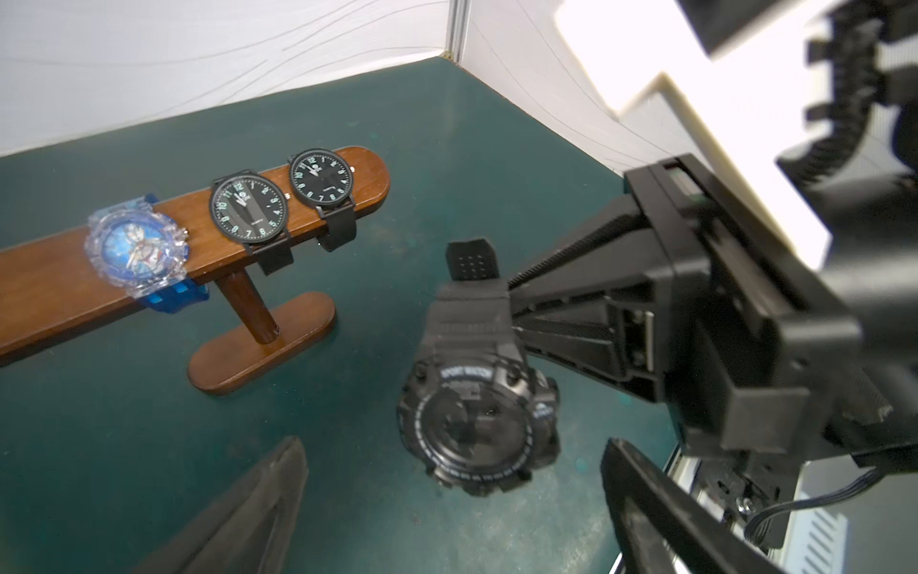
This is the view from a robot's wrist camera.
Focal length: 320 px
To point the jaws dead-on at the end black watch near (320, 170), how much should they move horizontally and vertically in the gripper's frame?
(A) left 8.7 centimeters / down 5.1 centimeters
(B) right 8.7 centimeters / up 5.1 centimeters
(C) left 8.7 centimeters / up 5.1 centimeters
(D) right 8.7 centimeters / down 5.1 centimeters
(C) left 8.7 centimeters / up 5.1 centimeters
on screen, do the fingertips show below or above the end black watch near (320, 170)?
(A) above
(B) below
(B) below
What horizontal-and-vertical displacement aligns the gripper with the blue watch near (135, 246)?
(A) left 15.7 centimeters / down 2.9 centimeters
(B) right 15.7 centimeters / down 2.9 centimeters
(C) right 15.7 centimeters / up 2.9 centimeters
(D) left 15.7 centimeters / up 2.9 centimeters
(D) left 15.7 centimeters / up 2.9 centimeters
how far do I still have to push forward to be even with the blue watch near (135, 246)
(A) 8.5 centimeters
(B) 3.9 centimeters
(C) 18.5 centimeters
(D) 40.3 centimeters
(A) 8.5 centimeters
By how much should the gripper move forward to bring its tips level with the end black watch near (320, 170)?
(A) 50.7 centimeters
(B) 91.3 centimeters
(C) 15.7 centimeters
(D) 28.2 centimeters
(C) 15.7 centimeters
